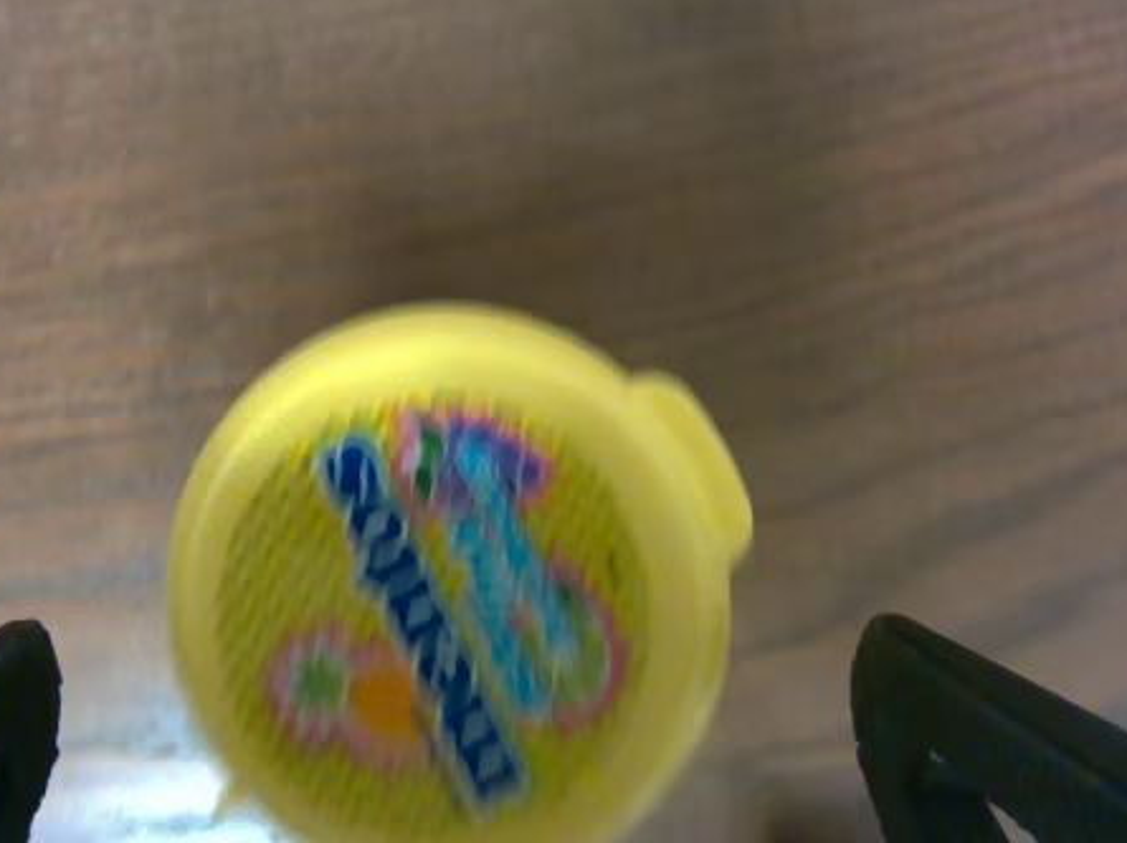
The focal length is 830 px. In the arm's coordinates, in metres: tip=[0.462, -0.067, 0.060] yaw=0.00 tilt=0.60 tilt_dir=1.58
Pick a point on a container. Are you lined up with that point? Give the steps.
Container: pixel (459, 548)
Going straight down, the gripper lands at: (441, 685)
Offset right in the picture: about 0.002 m
Offset up in the picture: about 0.017 m
Picture right, in the arm's axes = (cos(yaw), sin(yaw)) = (cos(0.00), sin(0.00)) = (1.000, 0.000)
Picture up, in the arm's axes = (-sin(yaw), cos(yaw)) = (0.000, 1.000)
Move = offset right * picture right + offset up * picture up = 0.002 * (1.000, 0.000) + 0.017 * (0.000, 1.000) = (0.002, 0.017) m
New position = tip + move = (0.462, -0.067) + (0.002, 0.017) = (0.464, -0.050) m
Length of the move = sqrt(0.002^2 + 0.017^2) = 0.017 m
Lined up (within 0.02 m)? 0.017 < 0.02, so yes
